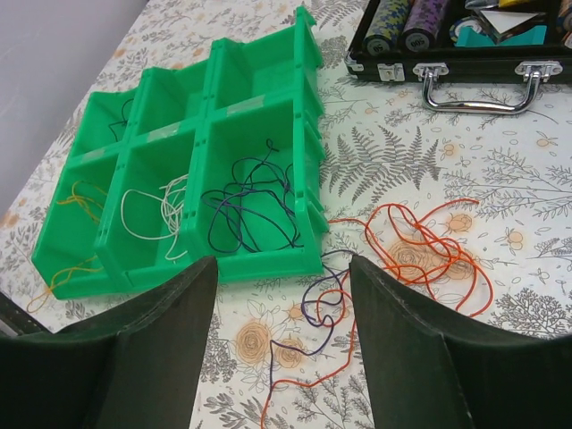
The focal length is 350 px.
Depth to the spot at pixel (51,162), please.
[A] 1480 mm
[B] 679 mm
B
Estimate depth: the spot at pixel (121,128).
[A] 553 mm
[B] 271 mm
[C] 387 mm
A
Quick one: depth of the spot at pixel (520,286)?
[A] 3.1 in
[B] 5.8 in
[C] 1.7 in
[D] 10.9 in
D
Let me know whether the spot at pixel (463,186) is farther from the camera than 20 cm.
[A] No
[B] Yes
B
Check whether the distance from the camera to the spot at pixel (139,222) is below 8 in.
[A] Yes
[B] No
B
